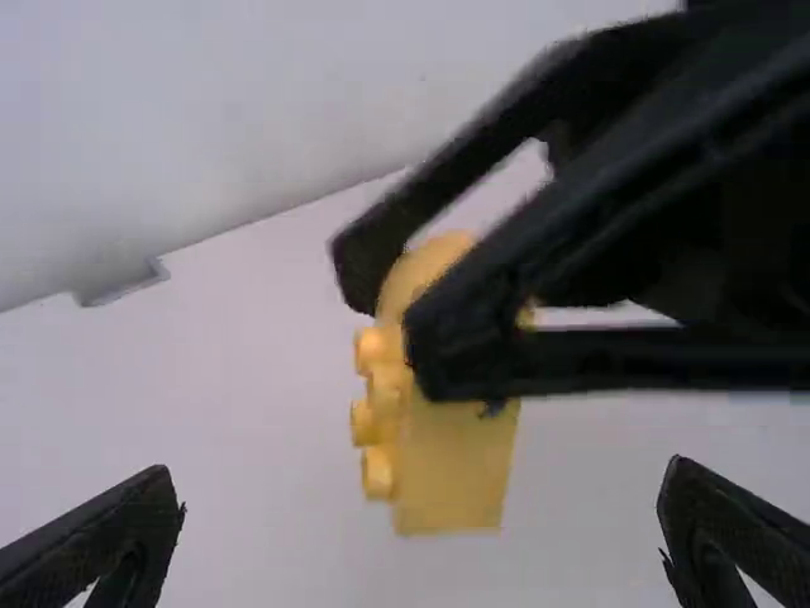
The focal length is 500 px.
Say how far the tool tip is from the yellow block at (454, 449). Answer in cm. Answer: 1.3 centimeters.
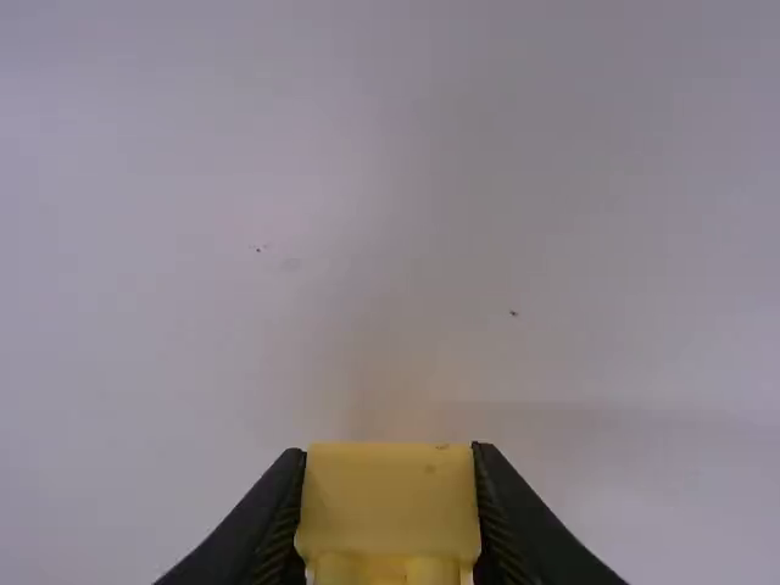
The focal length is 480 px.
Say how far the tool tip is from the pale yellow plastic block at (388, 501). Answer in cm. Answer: 1.1 centimeters.
